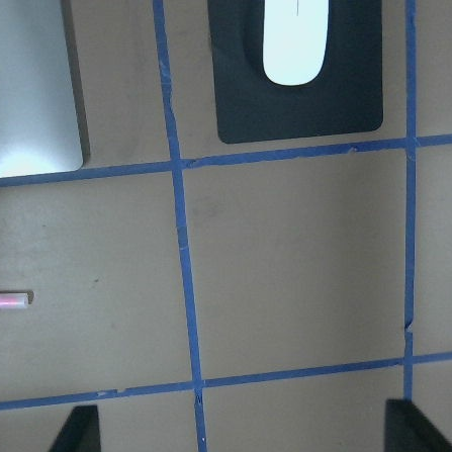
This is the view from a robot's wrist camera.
gripper to the mouse at pixel 295,24 move?? left right up down fwd back
Answer in inches. Just the number. Use signs: + is right and down and forward. 2.7, -8.8, 11.3
